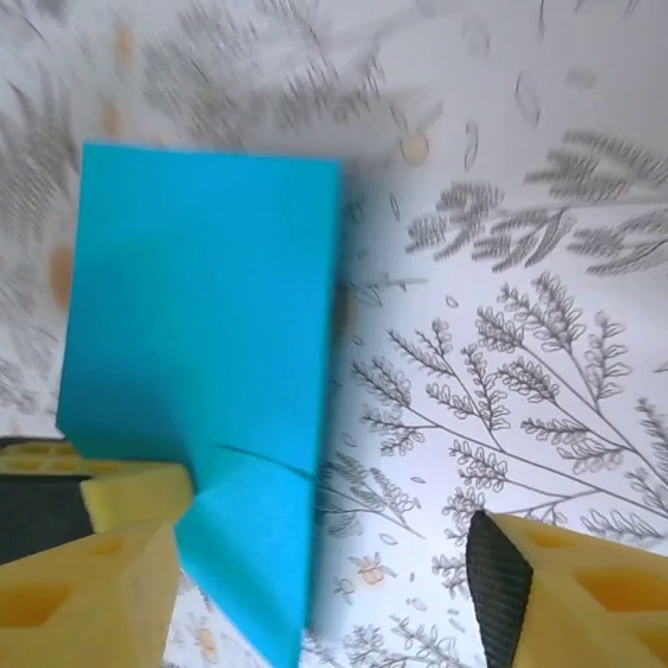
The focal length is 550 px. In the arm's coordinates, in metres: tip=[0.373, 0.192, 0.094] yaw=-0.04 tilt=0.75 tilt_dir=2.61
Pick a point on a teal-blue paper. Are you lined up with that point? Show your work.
Teal-blue paper: at (196, 368)
Spot straight below the gripper: (508, 428)
Gap right in the image ≈ -0.094 m
Gap up in the image ≈ 0.014 m
Image right, in the arm's axes = (cos(yaw), sin(yaw)) = (cos(-0.04), sin(-0.04)) = (0.999, -0.040)
Image up, in the arm's axes = (-sin(yaw), cos(yaw)) = (0.040, 0.999)
Move = gap right × image right + gap up × image up = -0.094 × (0.999, -0.040) + 0.014 × (0.040, 0.999) = (-0.093, 0.018) m
Goal = tip + move = (0.373, 0.192) + (-0.093, 0.018) = (0.280, 0.210) m
Distance to move = √((-0.093)² + 0.018²) = 0.095 m
Lined up (within 0.02 m)? 0.095 ≥ 0.02, so no
